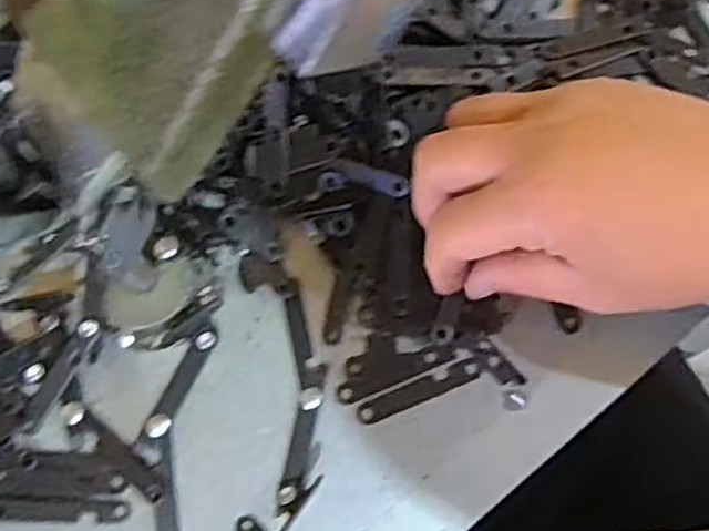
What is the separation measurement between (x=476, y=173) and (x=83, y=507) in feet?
0.63

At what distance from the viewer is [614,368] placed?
0.32 meters

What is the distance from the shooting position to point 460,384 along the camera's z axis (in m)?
0.31

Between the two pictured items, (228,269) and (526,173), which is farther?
(228,269)

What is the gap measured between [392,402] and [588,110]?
135 mm

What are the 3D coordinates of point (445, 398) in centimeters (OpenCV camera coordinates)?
(3.6, 5.2, 31.0)

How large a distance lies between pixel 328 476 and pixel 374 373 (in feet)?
0.14

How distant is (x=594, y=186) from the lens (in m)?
0.23

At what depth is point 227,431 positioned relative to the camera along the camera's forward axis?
0.31m

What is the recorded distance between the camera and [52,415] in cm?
30.6

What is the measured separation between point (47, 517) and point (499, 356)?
0.603 feet

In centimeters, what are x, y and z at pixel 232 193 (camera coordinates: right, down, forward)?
(-4.9, -2.9, 31.9)

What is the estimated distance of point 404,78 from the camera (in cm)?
32.0

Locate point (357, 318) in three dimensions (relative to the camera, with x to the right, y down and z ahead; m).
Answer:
(0.001, 0.021, 0.314)

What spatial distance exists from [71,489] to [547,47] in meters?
0.26

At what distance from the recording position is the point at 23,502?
299mm

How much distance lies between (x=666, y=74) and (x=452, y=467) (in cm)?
18.8

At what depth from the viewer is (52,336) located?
31.1 cm

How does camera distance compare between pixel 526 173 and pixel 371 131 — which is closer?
pixel 526 173

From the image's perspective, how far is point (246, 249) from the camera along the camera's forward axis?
320 mm

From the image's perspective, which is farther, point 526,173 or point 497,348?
point 497,348
